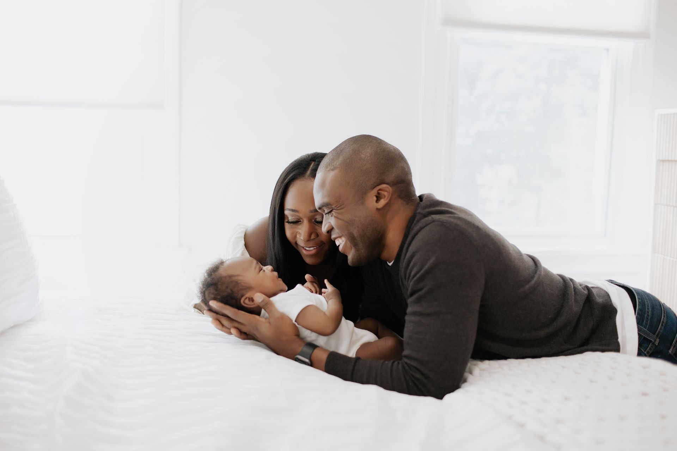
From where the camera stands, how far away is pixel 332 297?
152 centimetres

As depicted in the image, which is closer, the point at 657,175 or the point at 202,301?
the point at 202,301

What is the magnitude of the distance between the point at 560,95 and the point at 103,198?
2.77 metres

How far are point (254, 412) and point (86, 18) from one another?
8.39ft

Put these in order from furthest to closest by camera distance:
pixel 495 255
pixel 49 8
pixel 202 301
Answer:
pixel 49 8, pixel 202 301, pixel 495 255

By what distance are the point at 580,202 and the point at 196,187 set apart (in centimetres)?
239

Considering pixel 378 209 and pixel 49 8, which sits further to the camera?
pixel 49 8

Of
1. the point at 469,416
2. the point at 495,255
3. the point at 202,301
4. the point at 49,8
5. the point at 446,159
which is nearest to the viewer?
the point at 469,416

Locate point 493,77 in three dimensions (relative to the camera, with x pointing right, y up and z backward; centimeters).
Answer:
(94, 90, -331)

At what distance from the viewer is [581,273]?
10.9ft

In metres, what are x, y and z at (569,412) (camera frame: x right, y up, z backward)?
(0.40, -0.33, -0.95)

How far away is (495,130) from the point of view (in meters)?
3.36

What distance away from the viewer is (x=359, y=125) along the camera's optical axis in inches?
119

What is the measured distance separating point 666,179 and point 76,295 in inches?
106

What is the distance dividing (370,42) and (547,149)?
134 centimetres

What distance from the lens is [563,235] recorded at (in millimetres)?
3463

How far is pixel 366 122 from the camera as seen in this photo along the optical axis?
3.04 meters

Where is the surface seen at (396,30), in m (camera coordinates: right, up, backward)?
(0.32, 1.07, -3.00)

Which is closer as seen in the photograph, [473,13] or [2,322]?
[2,322]

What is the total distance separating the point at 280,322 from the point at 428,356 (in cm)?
41

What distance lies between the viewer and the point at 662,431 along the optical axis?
0.88 m

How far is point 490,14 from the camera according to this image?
3.04 meters

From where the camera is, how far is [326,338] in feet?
4.75
